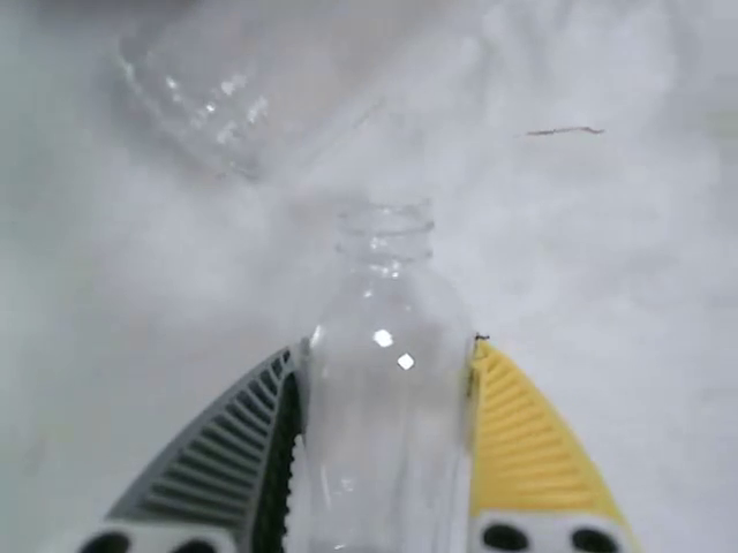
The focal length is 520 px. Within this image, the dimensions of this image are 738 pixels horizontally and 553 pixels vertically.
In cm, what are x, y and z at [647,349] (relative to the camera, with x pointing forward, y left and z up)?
(13.4, -7.1, -1.8)

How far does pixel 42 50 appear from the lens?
0.467ft

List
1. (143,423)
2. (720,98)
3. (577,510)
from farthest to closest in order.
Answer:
1. (143,423)
2. (720,98)
3. (577,510)

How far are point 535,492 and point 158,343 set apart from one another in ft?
0.364

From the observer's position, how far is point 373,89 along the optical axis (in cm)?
13.2

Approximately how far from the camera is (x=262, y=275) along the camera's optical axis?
0.145m

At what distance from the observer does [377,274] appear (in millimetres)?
145

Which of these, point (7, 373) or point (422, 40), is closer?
point (422, 40)

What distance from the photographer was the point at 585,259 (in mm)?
132

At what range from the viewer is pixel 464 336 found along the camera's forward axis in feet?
0.464

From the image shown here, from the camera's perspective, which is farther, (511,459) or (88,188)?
(88,188)

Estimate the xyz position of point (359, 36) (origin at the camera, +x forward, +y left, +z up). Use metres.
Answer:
(0.130, 0.003, 0.060)

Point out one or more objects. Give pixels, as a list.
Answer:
- bottle [386,462]

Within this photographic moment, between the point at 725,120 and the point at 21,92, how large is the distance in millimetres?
183

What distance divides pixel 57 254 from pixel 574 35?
0.497ft

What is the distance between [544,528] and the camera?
0.286 feet

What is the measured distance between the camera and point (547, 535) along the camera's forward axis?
0.085 metres

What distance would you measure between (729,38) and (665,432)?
0.320 ft
